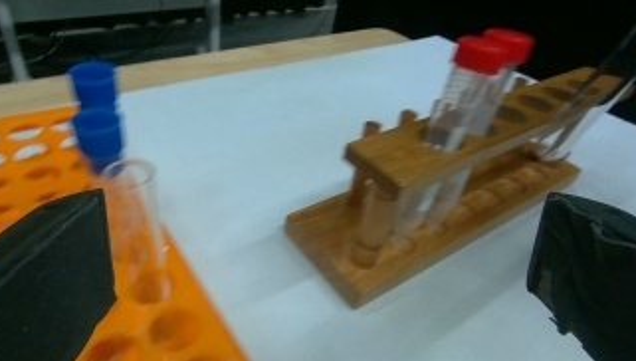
How far back from the lens is the point at (537,68)?
Options: 41.0 inches | 28.4 inches
Answer: 41.0 inches
I want to know how far the point at (115,127) is from the camera.
Options: 8.8 inches | 14.9 inches | 5.2 inches | 25.3 inches
Answer: 5.2 inches
Distance from camera: which is greater, the point at (615,120) or the point at (109,54)?
Options: the point at (109,54) | the point at (615,120)
Answer: the point at (109,54)
which of the point at (627,153) and the point at (133,40) does the camera see from farther away
Options: the point at (133,40) | the point at (627,153)
Answer: the point at (133,40)
Determine whether the point at (327,66) is located at a distance greater than 10 inches from the camera.
Options: Yes | No
Answer: Yes
